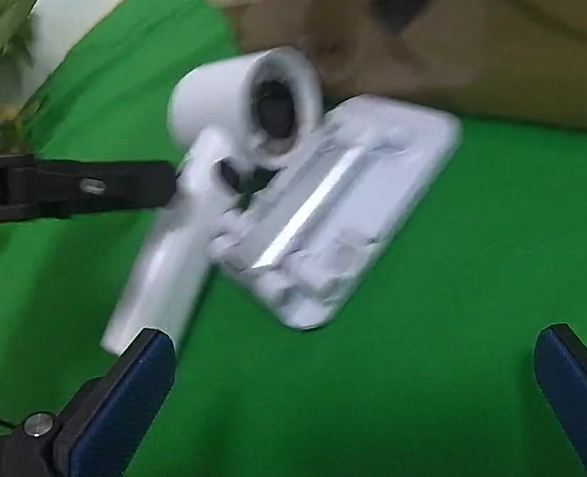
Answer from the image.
Q1. Is the spot at pixel <260, 125> or the spot at pixel <311, 340> the nearer one?
A1. The spot at pixel <311, 340>

Q2. Determine whether the spot at pixel <205, 395> or the spot at pixel <414, 437> is closer to the camera.
A2. The spot at pixel <414, 437>

Q3. Looking at this photo, would you say the spot at pixel <486, 278> is nearer to the camera than the spot at pixel <166, 247>? (yes/no)
A3. Yes

